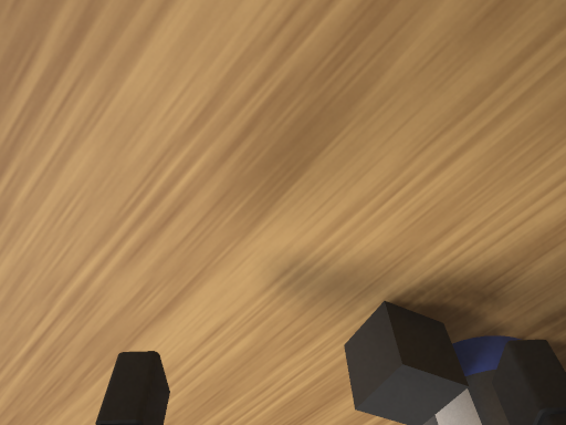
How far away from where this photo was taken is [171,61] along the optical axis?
0.118 metres

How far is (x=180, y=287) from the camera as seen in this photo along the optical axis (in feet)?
0.535

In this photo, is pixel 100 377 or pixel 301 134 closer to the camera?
pixel 301 134

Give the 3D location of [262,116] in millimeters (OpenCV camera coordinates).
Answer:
(-6, -26, 128)

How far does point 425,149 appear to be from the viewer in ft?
0.444

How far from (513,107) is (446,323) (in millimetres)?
86

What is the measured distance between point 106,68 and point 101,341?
0.348ft

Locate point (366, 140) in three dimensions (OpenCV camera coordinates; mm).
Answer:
(23, -20, 133)

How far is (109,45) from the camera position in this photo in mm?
116

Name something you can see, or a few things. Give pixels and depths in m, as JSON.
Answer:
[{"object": "block", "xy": [402, 365], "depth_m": 0.148}]

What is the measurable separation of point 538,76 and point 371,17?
4.8cm

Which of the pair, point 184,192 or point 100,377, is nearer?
point 184,192

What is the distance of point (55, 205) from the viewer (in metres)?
0.142

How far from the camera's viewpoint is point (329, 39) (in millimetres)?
117

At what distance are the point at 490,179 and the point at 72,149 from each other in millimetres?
121

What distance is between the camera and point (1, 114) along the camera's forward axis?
12.5 centimetres

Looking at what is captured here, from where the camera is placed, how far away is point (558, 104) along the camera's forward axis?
12.9cm
